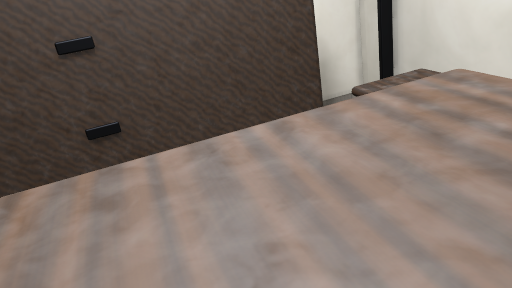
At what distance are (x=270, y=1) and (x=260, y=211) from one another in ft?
5.287

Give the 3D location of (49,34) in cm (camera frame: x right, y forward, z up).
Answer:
(-77.8, 151.4, 41.3)

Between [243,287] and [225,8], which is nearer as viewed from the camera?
[243,287]

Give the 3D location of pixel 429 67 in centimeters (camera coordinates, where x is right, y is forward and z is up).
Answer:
(100.7, 233.1, 44.4)

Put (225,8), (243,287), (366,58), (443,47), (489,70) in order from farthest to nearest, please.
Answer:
(366,58), (443,47), (489,70), (225,8), (243,287)

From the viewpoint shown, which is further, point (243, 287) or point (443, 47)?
point (443, 47)

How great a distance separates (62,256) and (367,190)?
23.1 centimetres

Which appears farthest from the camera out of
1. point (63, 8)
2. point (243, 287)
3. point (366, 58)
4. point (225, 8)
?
point (366, 58)

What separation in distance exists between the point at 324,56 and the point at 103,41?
65.94 inches

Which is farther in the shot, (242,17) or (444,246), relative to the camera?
(242,17)

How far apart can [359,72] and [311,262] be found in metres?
2.902

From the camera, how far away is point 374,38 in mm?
2741

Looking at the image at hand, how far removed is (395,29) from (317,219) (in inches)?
98.52

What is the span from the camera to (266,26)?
1.796 metres

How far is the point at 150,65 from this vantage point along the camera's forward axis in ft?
5.505

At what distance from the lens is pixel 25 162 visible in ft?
5.356

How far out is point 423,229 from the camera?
25.6 cm

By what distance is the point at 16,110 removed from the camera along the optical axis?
1.559 meters

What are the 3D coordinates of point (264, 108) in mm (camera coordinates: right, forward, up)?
(41, 1925, 170)

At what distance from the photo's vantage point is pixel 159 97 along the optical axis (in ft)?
5.691

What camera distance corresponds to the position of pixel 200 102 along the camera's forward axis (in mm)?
1805

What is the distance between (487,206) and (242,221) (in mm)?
167

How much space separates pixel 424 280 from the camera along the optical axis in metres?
0.218
